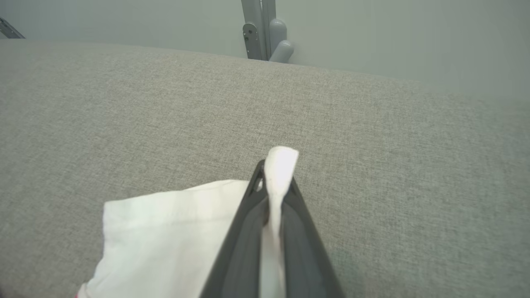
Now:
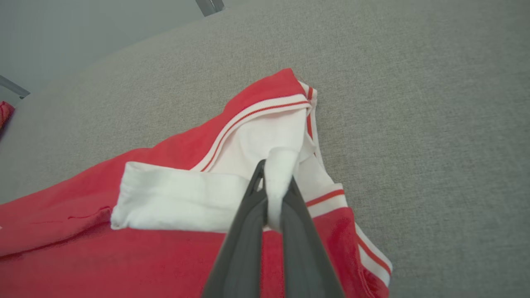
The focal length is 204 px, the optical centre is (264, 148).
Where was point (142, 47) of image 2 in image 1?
[110, 95]
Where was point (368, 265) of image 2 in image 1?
out of view
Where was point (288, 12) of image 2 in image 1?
[377, 198]
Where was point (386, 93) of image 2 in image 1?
out of view
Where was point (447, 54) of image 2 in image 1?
out of view
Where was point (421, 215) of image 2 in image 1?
out of view
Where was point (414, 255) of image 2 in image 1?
out of view
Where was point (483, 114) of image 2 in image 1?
out of view
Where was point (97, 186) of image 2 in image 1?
out of view
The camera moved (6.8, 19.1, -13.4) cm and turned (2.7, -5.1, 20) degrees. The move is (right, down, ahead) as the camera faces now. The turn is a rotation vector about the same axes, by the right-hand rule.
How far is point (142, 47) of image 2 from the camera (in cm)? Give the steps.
Same point in image 1: (110, 95)
Lens distortion: small
Corrected for the turn = (110, 95) rotated by (-2.7, 5.1, -20) degrees = (131, 157)
Shift in y = 157 - 47 = 110 px
Pixels from centre = 157 - 148 = 9 px
Depth = (focal length * move down - pixels from centre * move ahead) / shift = (204 * 19.1 - 9 * (-13.4)) / 110 = (3896.4 - (-120.6)) / 110 = 4017 / 110 = 36.5 cm
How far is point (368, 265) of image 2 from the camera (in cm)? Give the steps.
Same point in image 1: out of view, so can't triangulate
Depth ~ 11.8 cm
